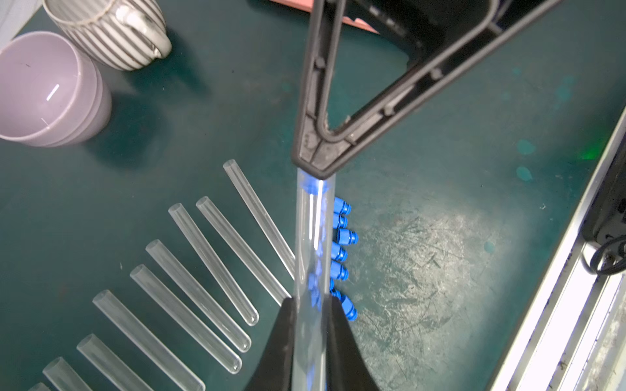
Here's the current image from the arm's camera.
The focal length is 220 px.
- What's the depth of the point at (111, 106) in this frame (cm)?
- 26.2 cm
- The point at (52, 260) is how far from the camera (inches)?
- 9.8 in
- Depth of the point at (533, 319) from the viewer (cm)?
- 21.4 cm
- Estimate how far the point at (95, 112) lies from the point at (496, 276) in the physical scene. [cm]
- 45.3 cm
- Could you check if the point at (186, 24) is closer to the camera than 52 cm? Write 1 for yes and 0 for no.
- 1
